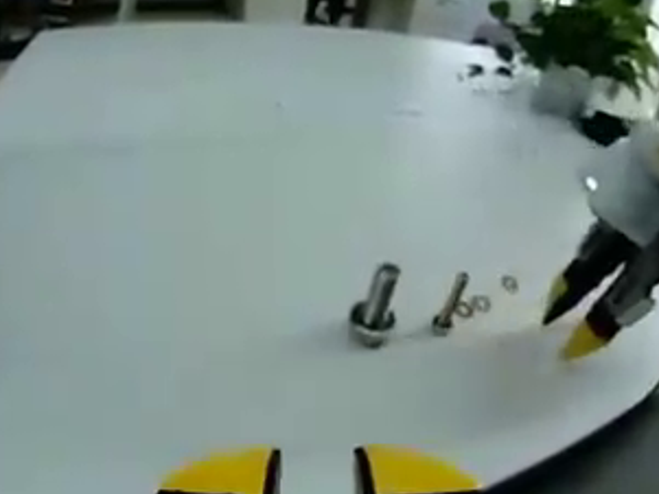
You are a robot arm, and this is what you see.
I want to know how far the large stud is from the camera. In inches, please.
13.3in

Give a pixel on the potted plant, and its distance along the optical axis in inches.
<590, 38>, 31.9in

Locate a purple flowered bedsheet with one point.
not in view

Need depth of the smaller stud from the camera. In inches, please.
14.8in

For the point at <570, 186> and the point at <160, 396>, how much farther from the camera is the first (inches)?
14.6in

